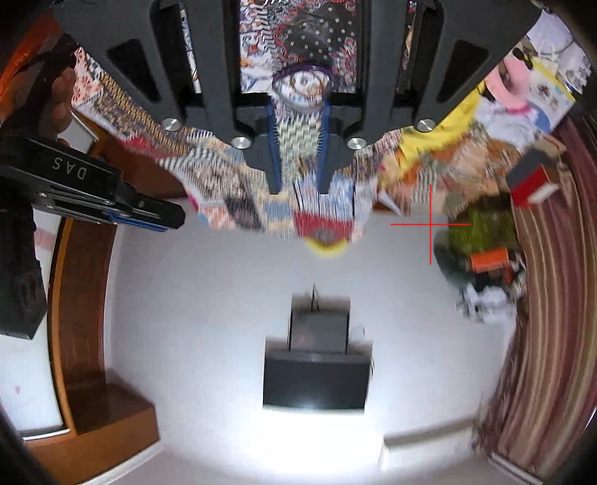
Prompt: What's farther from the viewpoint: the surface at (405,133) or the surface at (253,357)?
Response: The surface at (253,357).

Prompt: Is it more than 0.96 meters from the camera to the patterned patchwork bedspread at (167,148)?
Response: No.

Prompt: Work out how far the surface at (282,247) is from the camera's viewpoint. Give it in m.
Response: 1.72 meters.

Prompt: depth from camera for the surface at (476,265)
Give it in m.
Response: 1.14 meters.

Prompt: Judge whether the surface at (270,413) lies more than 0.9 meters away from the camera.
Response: Yes.

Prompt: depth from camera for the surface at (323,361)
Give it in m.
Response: 1.40 meters.

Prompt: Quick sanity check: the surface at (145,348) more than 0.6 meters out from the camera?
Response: Yes.

